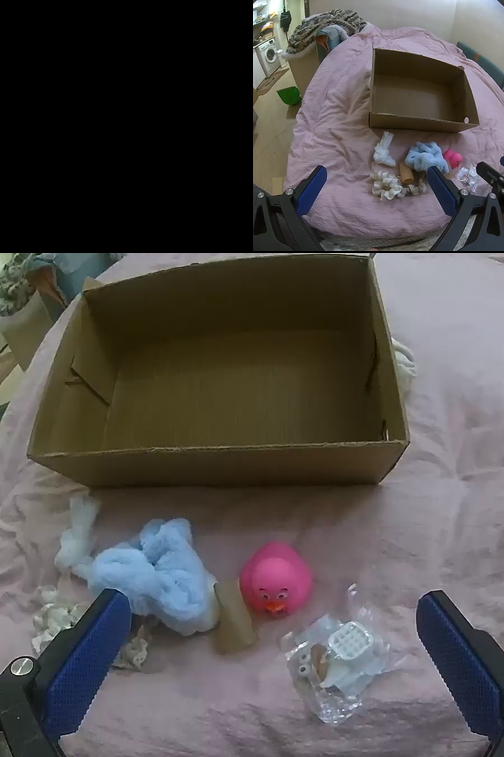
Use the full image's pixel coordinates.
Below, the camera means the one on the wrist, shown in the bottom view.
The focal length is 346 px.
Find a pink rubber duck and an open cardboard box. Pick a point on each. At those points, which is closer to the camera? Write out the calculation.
Pink rubber duck: pixel (276, 578), depth ≈ 19.8 cm
Open cardboard box: pixel (221, 466), depth ≈ 23.9 cm
Depths: 19.8 < 23.9
Answer: pink rubber duck
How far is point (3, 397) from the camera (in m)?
1.522
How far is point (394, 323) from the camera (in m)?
0.441
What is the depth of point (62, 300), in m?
0.492
